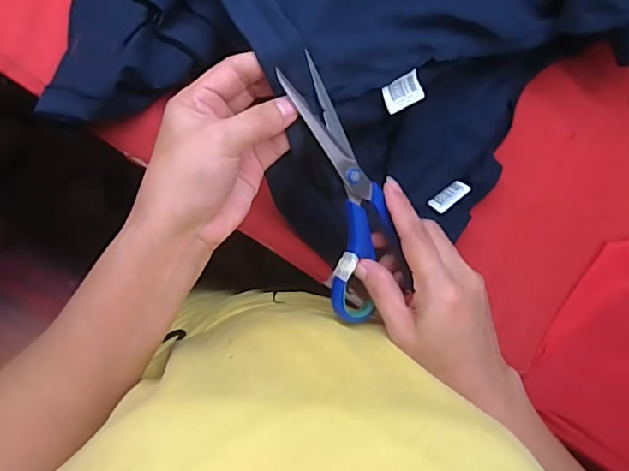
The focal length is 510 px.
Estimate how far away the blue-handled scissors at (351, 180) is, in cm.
32.6
